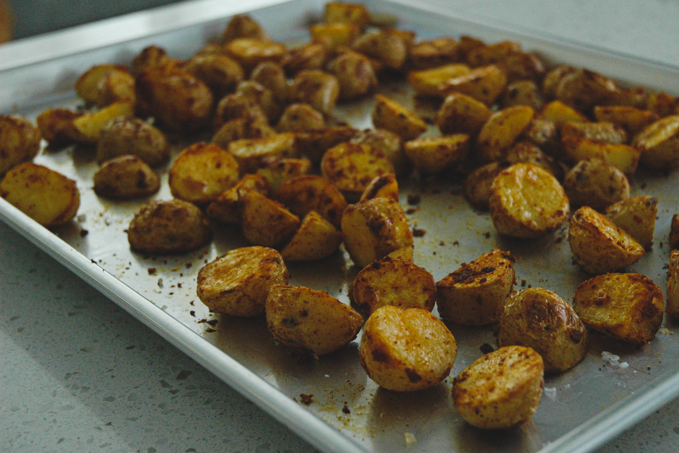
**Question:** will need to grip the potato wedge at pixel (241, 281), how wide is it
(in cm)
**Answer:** 3.2 cm or so.

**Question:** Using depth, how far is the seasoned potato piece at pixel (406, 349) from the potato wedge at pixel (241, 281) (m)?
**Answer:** Somewhere around 0.099 m.

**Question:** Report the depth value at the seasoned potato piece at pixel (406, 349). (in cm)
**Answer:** Looks like 53.9 cm.

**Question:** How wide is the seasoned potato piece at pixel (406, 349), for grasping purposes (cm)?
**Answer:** Something like 3.5 cm.

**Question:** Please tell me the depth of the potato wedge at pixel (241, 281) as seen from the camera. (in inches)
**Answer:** 23.5 in, roughly.

